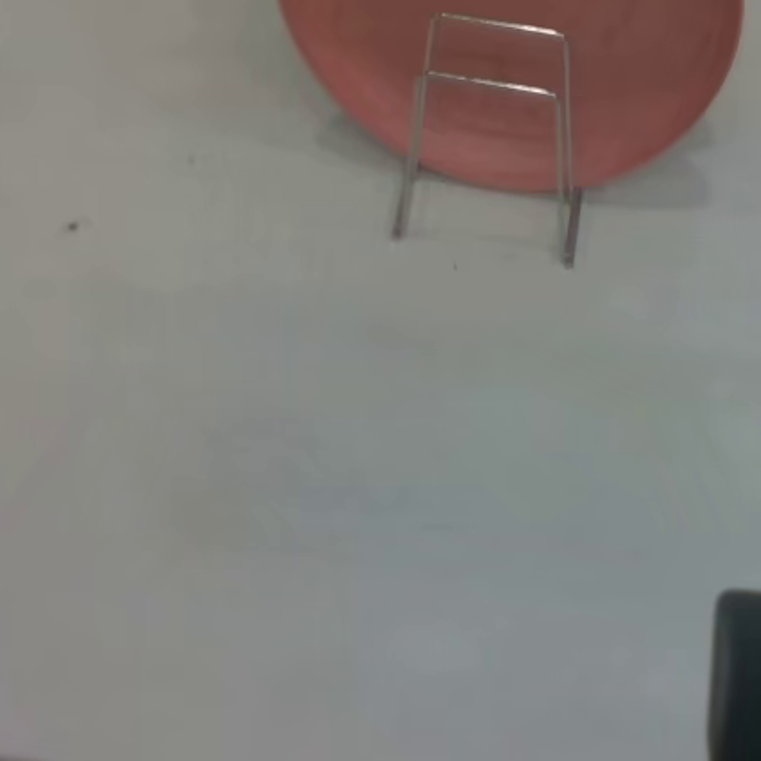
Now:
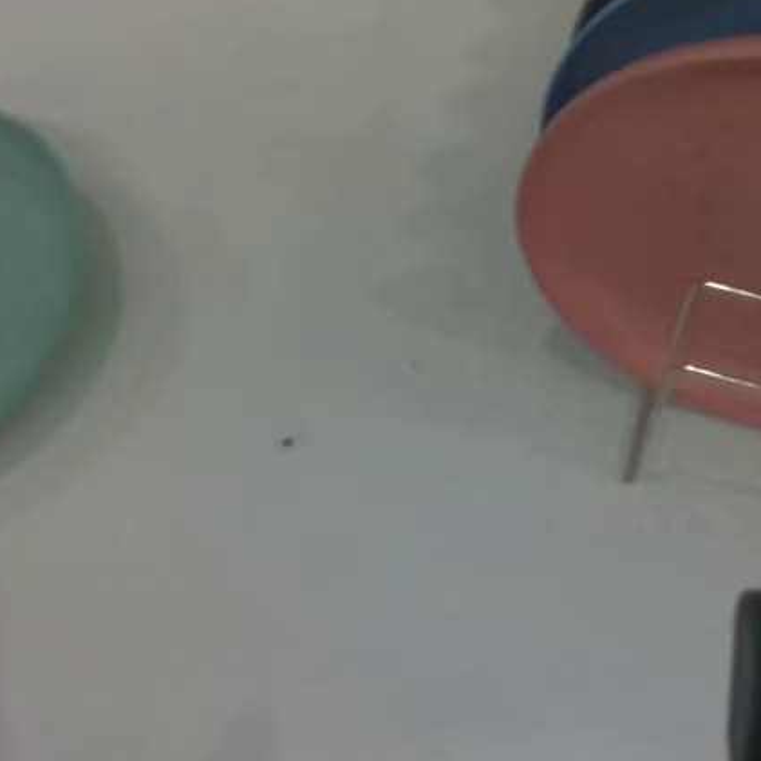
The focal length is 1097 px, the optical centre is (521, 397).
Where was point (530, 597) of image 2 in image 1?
[315, 332]
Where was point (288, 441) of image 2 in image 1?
[72, 226]
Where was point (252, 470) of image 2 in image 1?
[40, 251]
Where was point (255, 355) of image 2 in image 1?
[36, 158]
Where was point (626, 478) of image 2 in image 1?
[393, 232]
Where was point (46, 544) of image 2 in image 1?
out of view
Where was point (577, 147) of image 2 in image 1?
out of view
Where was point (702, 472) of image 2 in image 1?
[460, 228]
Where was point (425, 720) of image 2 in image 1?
[224, 433]
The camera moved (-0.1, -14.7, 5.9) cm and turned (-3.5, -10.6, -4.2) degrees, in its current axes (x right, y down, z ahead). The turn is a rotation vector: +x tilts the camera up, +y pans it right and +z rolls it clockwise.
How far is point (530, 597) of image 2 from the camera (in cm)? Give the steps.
In image 1: (315, 332)
Lens distortion: small
Without the rotation = (315, 332) rotated by (3.5, 10.6, 4.2) degrees = (527, 259)
Disparity in y = 259 - 597 = -338 px
Pixels from centre = 259 - 397 = -138 px
Depth = (focal length * move down - pixels from centre * move ahead) / disparity = (1097 * (-14.7) - (-138) * 5.9) / (-338) = (-16125.9 - (-814.2)) / (-338) = -15311.7 / (-338) = 45.3 cm
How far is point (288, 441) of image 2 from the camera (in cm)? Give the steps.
In image 1: (72, 226)
Lens distortion: small
Without the rotation = (72, 226) rotated by (3.5, 10.6, 4.2) degrees = (306, 144)
Disparity in y = 144 - 441 = -297 px
Pixels from centre = 144 - 397 = -253 px
Depth = (focal length * move down - pixels from centre * move ahead) / disparity = (1097 * (-14.7) - (-253) * 5.9) / (-297) = (-16125.9 - (-1492.7)) / (-297) = -14633.2 / (-297) = 49.3 cm
